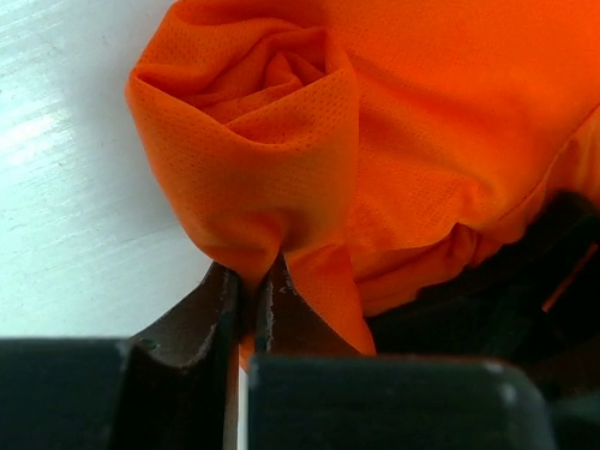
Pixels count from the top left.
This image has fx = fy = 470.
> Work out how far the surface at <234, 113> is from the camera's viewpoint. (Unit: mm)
Roughly 127 millimeters
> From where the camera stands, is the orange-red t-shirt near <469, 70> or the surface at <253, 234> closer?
The surface at <253, 234>
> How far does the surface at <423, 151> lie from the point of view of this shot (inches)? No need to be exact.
Roughly 6 inches
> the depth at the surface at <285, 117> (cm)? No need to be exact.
Roughly 12 centimeters
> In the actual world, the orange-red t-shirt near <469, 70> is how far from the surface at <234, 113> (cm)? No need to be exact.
Roughly 8 centimeters
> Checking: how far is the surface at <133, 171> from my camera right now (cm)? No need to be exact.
Roughly 14 centimeters
